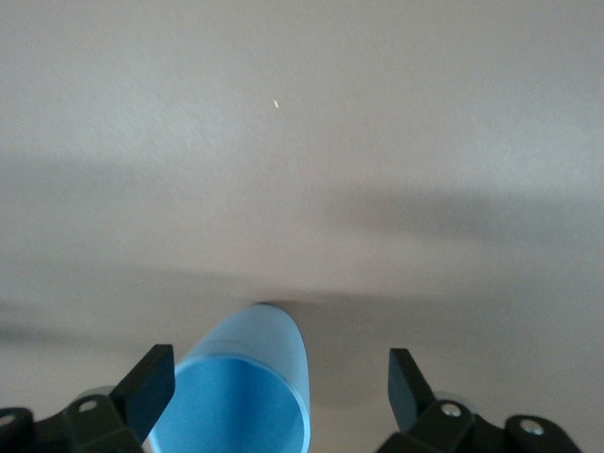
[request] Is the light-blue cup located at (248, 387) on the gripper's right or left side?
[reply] Left.
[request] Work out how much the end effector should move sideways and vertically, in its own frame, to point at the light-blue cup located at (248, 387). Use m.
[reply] Left 0.029 m / down 0.055 m.
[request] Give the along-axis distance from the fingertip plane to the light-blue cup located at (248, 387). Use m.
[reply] About 0.085 m.
